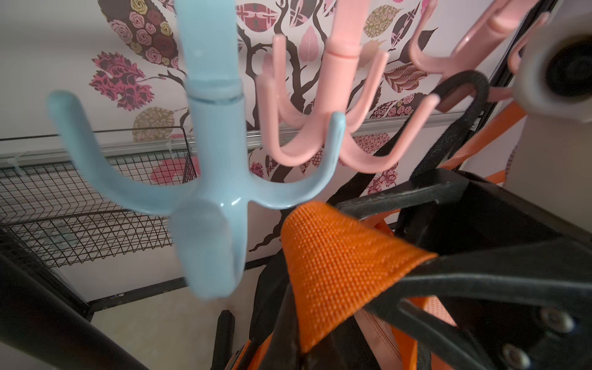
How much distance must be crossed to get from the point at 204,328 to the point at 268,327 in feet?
1.19

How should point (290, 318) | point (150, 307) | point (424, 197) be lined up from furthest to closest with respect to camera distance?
point (150, 307)
point (424, 197)
point (290, 318)

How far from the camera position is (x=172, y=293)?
588 millimetres

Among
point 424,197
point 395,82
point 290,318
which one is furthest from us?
point 395,82

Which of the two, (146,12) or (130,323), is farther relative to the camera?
(130,323)

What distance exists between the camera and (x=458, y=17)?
1.517 feet

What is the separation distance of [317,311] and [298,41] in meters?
0.43

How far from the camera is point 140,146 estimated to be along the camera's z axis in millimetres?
387

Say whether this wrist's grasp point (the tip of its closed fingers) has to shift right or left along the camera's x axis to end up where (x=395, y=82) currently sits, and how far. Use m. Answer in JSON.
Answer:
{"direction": "right", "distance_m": 0.240}

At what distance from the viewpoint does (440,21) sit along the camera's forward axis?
0.46 meters

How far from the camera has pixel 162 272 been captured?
60.1 cm

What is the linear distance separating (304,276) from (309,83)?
0.43 metres

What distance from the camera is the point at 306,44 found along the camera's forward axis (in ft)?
1.30

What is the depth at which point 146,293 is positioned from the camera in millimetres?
581

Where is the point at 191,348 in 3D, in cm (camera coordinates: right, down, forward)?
(-25.7, 38.5, 49.7)

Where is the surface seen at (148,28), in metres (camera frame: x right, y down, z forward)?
(-0.229, -0.212, 0.315)

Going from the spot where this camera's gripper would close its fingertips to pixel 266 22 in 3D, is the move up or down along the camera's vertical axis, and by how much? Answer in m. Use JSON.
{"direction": "up", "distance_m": 0.301}

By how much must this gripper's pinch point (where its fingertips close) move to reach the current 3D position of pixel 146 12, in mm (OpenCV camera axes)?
(-224, -279, 210)

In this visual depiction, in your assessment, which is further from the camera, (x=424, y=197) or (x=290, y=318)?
(x=424, y=197)

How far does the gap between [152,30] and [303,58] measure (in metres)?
0.25

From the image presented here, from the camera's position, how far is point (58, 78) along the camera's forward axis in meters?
0.31

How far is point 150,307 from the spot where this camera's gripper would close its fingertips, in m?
0.67

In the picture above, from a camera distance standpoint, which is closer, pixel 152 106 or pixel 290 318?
pixel 290 318

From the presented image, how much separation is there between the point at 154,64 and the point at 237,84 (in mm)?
382

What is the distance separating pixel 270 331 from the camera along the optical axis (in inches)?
10.94

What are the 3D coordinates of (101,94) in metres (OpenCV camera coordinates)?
(-0.323, -0.128, 0.340)

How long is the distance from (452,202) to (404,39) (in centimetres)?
46.5
